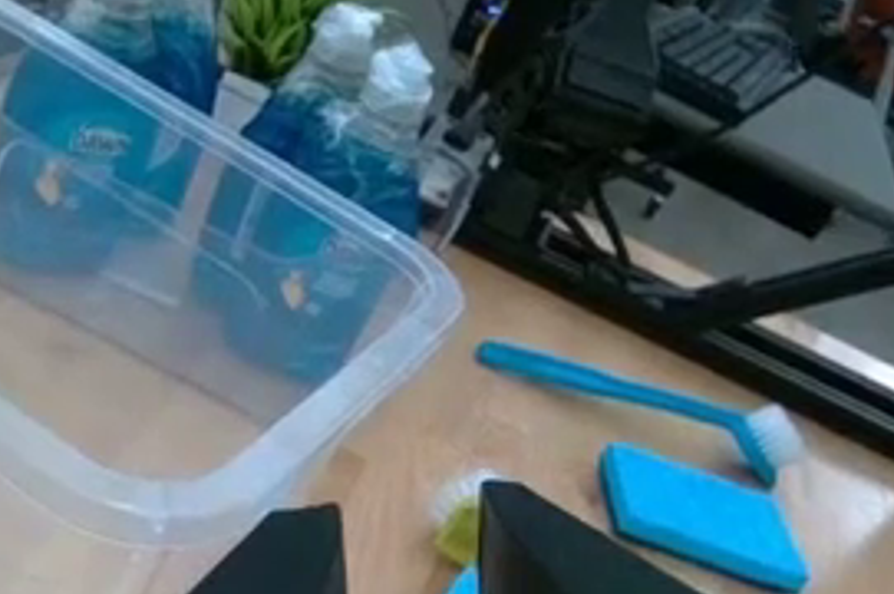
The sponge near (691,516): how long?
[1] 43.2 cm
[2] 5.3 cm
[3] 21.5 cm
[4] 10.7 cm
4
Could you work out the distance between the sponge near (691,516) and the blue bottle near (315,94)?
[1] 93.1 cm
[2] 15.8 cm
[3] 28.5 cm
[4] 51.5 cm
3
